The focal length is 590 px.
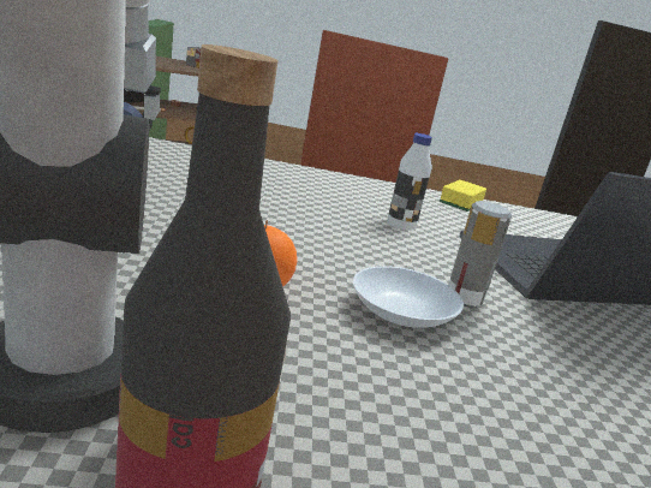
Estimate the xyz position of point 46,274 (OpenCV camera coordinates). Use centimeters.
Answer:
(-19.1, 2.2, 42.5)

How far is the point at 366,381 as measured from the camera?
1.888 feet

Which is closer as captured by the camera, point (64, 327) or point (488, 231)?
point (64, 327)

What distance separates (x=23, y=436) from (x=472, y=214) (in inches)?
21.03

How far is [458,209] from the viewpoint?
1.196 m

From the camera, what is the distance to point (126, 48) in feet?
2.563

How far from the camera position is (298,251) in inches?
33.26

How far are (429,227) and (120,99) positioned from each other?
72.6 centimetres

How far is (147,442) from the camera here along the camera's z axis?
0.897 ft

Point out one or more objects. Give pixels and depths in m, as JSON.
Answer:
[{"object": "bowl", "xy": [407, 296], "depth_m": 0.760}, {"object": "sponge", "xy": [461, 195], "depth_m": 1.192}]

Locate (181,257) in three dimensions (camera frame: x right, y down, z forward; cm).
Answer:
(-5.9, 0.6, 25.3)

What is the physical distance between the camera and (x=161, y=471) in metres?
0.276

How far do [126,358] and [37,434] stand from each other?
0.228 meters

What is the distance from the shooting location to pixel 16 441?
0.435 meters

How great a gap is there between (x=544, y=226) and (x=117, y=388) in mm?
973

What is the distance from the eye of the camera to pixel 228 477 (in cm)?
28.5

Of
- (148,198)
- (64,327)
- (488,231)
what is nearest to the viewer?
(64,327)
